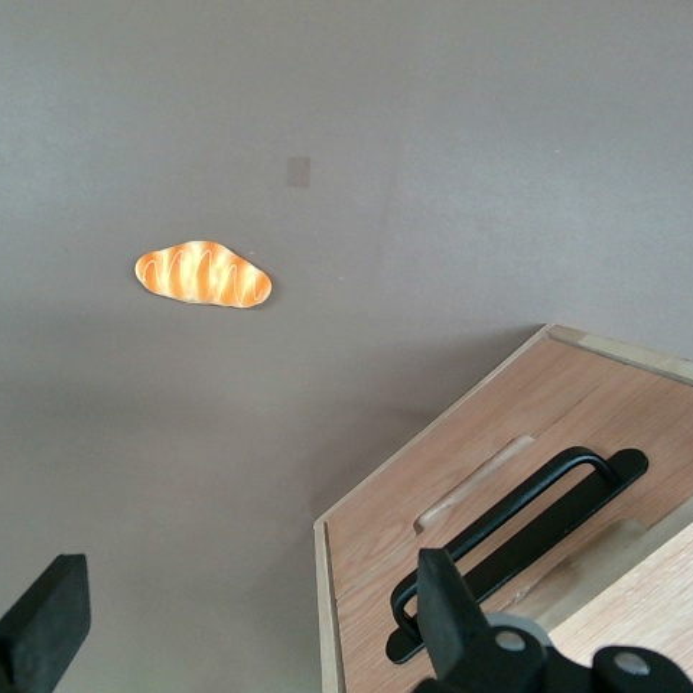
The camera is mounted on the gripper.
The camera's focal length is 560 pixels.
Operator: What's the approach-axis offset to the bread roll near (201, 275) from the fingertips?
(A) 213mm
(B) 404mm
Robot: (B)
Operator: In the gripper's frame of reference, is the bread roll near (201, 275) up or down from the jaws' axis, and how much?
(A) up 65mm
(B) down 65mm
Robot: (A)
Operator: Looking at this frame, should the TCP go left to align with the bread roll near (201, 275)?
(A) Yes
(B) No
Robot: (A)
